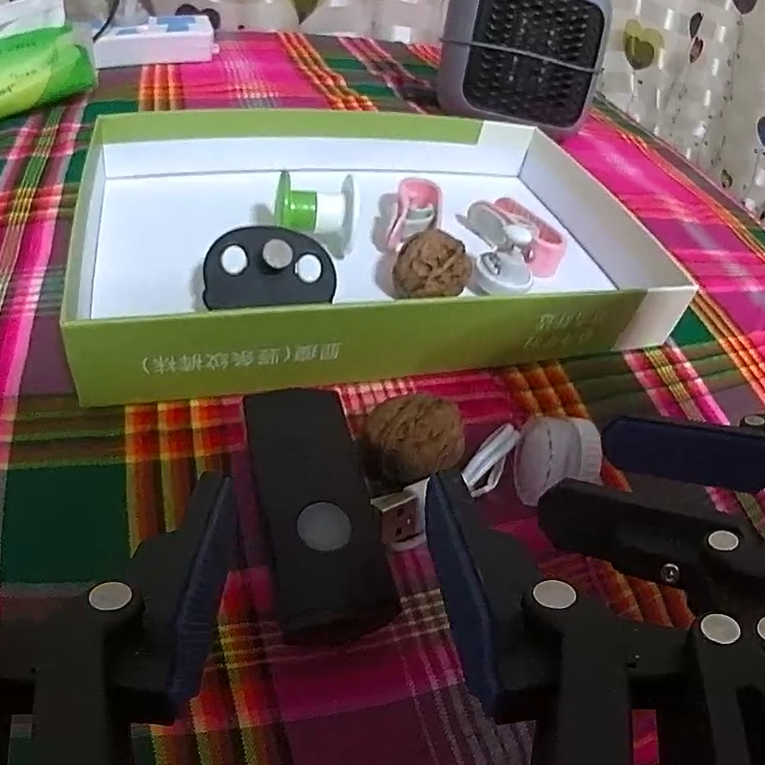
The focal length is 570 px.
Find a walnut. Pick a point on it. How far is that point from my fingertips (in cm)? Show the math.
Where the fingertips would meet: at (329, 489), depth: about 13.1 cm
Walnut: at (435, 265), depth: about 20.6 cm
Forward = object depth - fingertip depth = 20.6 - 13.1 = 7.5 cm
Right of the fingertips: about 3.9 cm
Down from the fingertips: about -6.3 cm
Straight-line distance = sqrt(forward^2 + right^2 + down^2) = sqrt(7.5^2 + 3.9^2 + (-6.3)^2) = 10.5 cm
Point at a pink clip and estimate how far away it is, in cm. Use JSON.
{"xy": [420, 202], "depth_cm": 25.7}
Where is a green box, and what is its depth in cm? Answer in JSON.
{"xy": [163, 185], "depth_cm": 26.1}
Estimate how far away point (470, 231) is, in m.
0.27
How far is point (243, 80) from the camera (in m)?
0.39
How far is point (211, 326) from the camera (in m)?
0.15
